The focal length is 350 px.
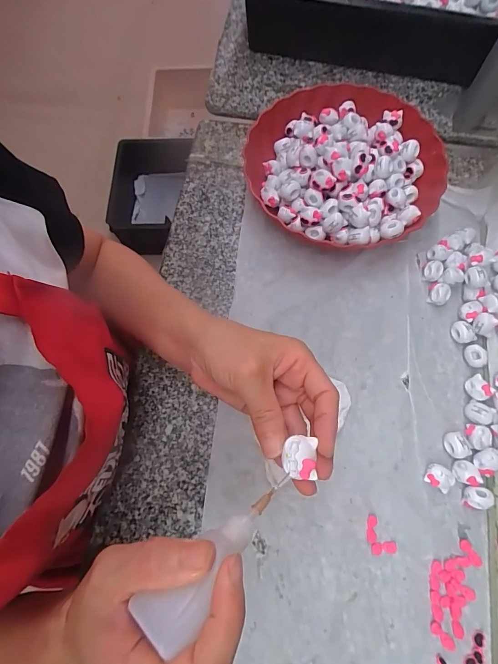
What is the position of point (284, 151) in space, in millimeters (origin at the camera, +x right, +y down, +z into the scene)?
(49, -247, 484)

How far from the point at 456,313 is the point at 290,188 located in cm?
25.0

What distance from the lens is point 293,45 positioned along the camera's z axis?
0.551 meters

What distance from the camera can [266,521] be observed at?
35.8cm

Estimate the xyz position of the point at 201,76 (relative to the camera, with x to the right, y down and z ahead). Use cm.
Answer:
(-19.3, -104.8, 145.2)

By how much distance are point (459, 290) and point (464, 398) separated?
12.6 cm

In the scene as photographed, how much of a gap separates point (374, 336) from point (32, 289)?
0.345 meters

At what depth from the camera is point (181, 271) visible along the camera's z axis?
0.453 meters

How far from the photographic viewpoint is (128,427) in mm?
394

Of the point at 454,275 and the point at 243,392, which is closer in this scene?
the point at 243,392

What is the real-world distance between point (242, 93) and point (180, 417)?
1.598ft

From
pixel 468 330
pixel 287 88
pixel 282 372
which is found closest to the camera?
pixel 282 372

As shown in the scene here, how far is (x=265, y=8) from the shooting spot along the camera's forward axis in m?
0.497

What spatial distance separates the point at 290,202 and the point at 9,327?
0.347 meters

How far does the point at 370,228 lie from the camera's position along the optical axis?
16.55 inches

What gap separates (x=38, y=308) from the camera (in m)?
0.218

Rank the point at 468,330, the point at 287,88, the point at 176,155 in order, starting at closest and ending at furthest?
the point at 468,330 < the point at 287,88 < the point at 176,155

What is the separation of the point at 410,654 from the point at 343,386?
0.248 meters

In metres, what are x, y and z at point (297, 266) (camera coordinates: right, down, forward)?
(0.061, -0.082, 0.447)

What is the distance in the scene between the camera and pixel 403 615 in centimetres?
33.2

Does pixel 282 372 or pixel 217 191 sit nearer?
pixel 282 372

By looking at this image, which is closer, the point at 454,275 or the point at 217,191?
the point at 454,275

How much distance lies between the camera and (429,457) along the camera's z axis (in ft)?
1.228
